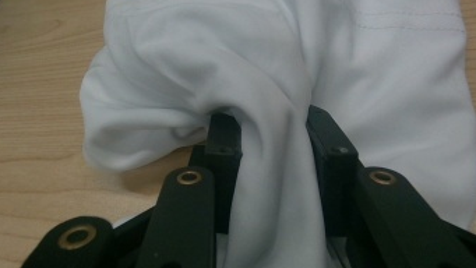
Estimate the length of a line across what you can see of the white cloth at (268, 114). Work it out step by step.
Real size ≈ 12.3 cm
Edges: (85, 136), (468, 91)
Size in pixels = √((468 − 85)² + (136 − 91)²) = 386 px
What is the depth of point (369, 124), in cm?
9.0
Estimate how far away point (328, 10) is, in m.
0.11
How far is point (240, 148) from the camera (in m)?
0.08
